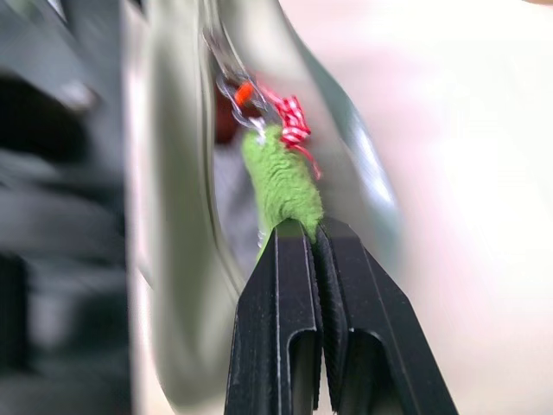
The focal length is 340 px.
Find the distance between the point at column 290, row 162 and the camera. Approx. 101mm.
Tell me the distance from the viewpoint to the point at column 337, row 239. Approx. 76mm.
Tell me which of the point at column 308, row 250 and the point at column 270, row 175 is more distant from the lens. The point at column 270, row 175.
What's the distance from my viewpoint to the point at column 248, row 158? Approx. 109mm.
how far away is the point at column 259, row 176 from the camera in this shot Approx. 103mm.
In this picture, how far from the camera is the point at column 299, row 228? Approx. 83mm.
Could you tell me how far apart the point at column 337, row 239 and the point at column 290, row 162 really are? Approx. 34mm.
